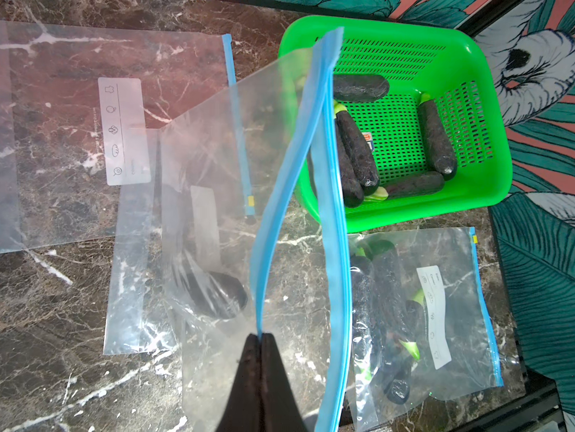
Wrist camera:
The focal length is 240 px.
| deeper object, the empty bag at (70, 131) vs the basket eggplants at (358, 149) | The basket eggplants. |
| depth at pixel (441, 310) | 17.5 inches. |
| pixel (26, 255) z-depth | 9.8 inches. |
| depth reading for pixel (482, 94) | 17.5 inches. |
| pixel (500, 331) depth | 20.9 inches. |
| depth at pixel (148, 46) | 12.8 inches. |
